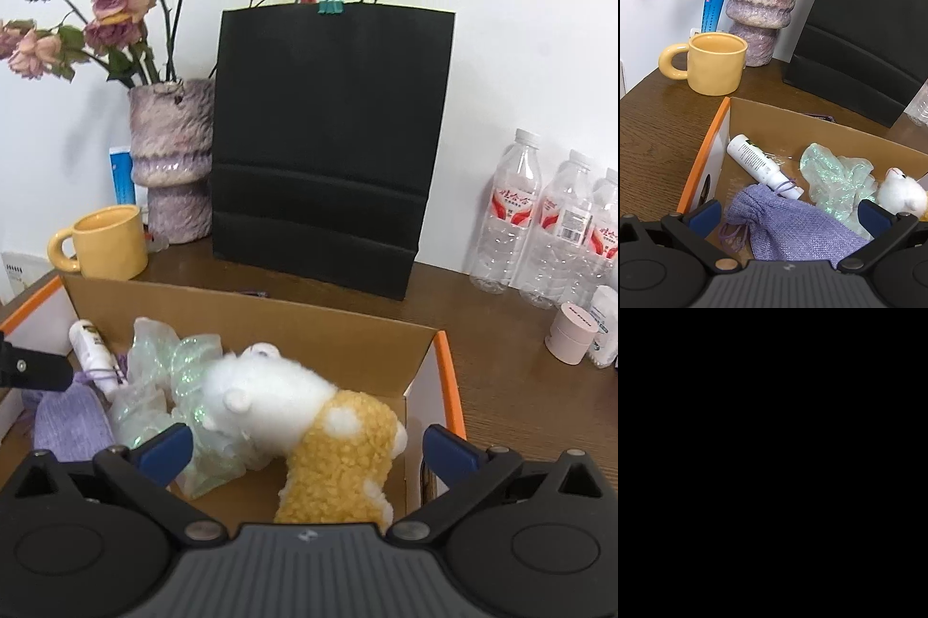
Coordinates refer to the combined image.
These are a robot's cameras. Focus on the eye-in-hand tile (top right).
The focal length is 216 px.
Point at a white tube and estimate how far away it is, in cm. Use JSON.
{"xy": [757, 162], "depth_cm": 22.8}
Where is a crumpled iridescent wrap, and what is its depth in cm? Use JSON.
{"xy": [835, 180], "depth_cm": 22.4}
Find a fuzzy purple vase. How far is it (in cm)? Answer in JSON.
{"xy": [763, 4], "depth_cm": 31.0}
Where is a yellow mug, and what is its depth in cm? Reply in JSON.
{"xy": [714, 64], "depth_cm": 28.2}
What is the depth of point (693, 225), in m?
0.10
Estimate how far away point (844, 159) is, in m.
0.25
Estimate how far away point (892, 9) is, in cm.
27.7
